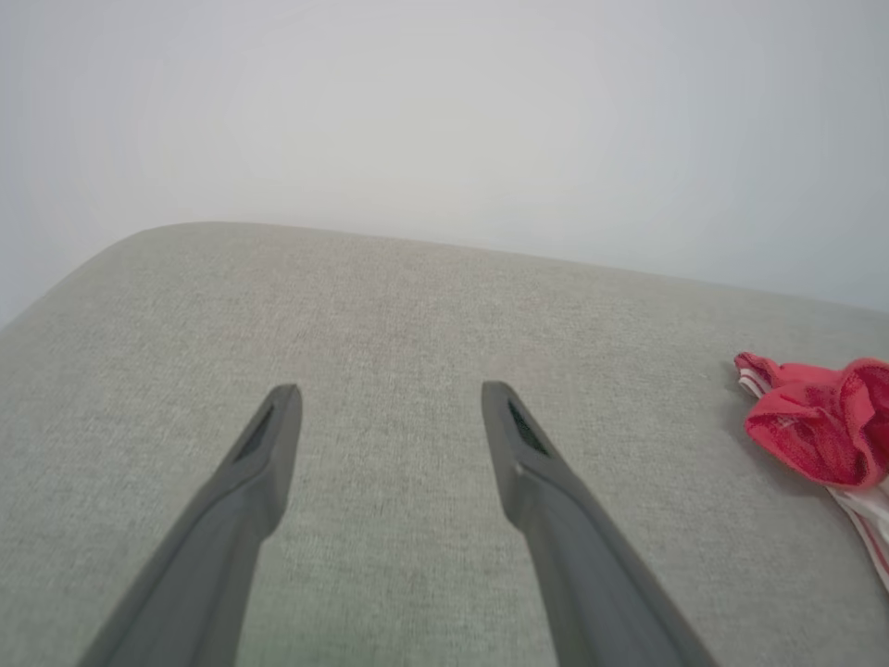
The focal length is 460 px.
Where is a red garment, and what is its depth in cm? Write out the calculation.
Location: (850, 422)
Edges: (859, 488), (869, 358)
Size in the image = √((869 - 859)² + (488 - 358)²) = 130 px
Real size ≈ 5.7 cm
Distance from the camera = focal length × real size / size in the image = 460 × 5.7 / 130 = 20.2 cm
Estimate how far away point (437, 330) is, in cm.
29.2
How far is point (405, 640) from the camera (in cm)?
15.8
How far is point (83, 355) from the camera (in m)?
0.265
